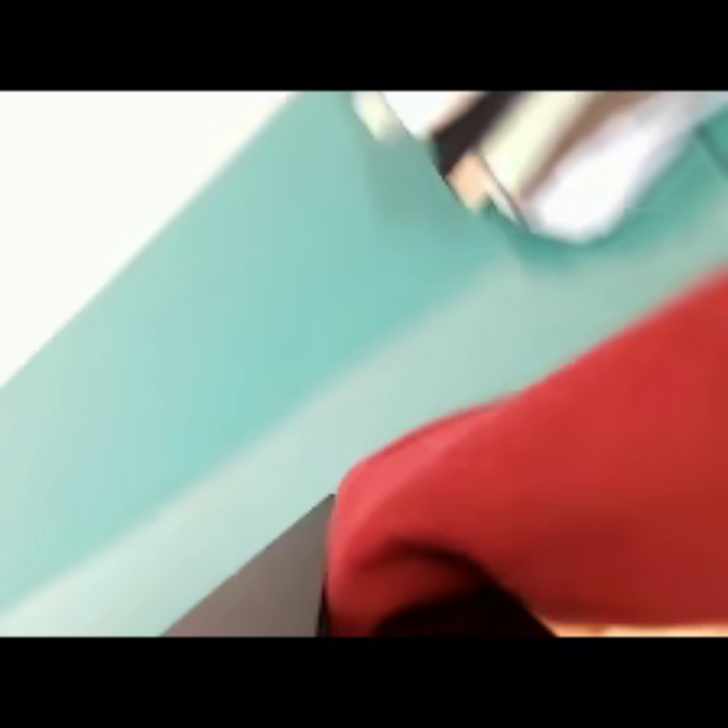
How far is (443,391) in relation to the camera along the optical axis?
51.5 cm

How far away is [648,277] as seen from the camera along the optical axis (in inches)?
17.88

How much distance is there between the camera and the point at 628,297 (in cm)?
45.8

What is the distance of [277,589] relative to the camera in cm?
11.8

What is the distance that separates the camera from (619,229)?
47.8 centimetres

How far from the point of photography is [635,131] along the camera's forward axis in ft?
1.58
